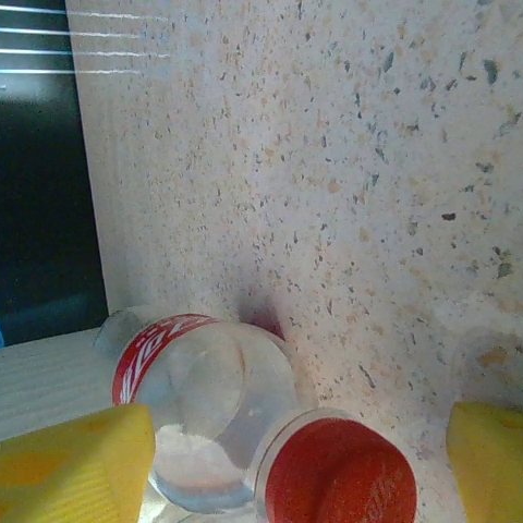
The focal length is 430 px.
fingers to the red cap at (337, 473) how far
Roughly 0.015 m
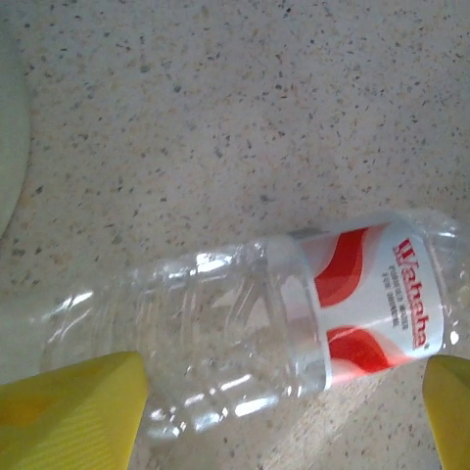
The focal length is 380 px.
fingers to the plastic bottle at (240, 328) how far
Roughly 0.041 m
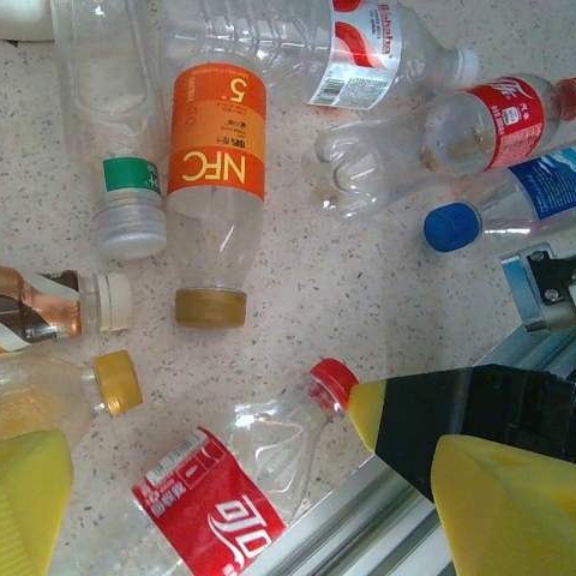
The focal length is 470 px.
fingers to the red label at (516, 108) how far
Roughly 0.319 m
